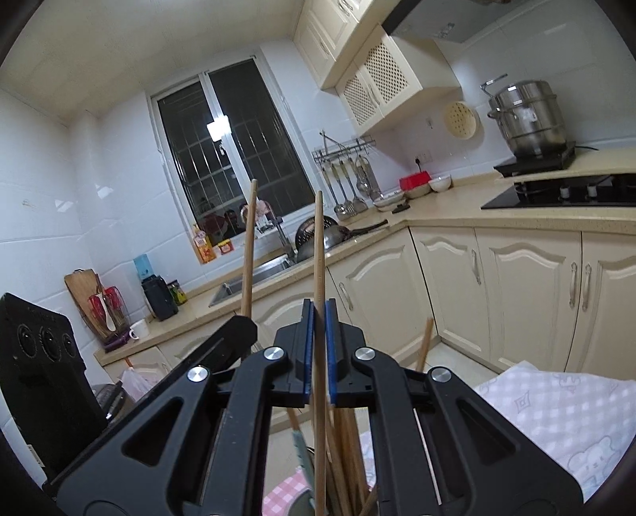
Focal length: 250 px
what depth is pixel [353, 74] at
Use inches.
49.5

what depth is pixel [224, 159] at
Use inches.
58.6

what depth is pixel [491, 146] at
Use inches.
38.1

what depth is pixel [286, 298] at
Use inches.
38.8

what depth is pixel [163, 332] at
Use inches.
34.3

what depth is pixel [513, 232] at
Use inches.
21.9

